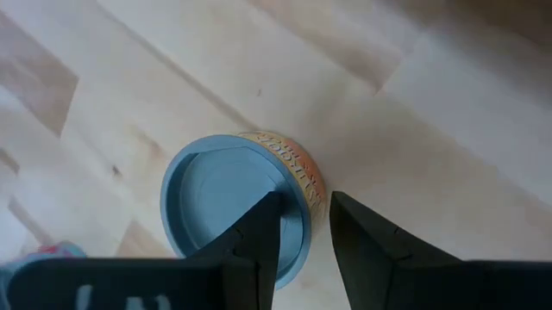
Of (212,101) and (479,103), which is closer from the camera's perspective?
(479,103)

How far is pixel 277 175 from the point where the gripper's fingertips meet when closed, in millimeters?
17

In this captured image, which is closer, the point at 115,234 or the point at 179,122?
the point at 179,122

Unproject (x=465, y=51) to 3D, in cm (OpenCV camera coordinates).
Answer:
(6.8, -3.9, 10.2)

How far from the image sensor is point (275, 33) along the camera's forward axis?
12.5 centimetres

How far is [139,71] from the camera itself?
0.502ft

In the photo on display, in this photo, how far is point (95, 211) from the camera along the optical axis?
18.5cm

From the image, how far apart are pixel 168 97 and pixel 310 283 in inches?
4.76

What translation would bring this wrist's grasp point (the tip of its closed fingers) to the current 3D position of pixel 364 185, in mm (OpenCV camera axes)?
(26, -6, 14)

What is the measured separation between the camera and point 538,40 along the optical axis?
9.5cm

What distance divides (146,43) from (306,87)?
9.1 centimetres

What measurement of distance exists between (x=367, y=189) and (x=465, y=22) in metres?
0.072

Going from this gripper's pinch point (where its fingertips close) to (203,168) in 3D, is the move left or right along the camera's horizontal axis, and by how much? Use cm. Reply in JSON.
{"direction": "left", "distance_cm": 4.4}

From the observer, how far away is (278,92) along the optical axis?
12.9 centimetres

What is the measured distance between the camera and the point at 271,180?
4.44 inches

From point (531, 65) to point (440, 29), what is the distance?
3.3 centimetres

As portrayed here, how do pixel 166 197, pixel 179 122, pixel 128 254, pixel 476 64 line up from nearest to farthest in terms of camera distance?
pixel 476 64
pixel 166 197
pixel 179 122
pixel 128 254

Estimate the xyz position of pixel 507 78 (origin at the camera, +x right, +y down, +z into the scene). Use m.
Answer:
(0.081, -0.028, 0.100)

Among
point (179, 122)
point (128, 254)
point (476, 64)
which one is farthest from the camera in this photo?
point (128, 254)

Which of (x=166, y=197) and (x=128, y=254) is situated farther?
(x=128, y=254)

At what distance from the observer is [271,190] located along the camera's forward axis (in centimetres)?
11.4

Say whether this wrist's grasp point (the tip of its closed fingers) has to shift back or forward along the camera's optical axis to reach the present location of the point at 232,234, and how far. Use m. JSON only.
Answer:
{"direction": "back", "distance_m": 0.038}

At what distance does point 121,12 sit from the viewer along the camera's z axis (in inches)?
5.93

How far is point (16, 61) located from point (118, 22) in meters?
0.093

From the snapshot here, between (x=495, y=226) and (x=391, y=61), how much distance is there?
0.250ft

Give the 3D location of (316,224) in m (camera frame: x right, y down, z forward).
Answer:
(0.016, 0.029, 0.122)

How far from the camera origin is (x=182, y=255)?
126 mm
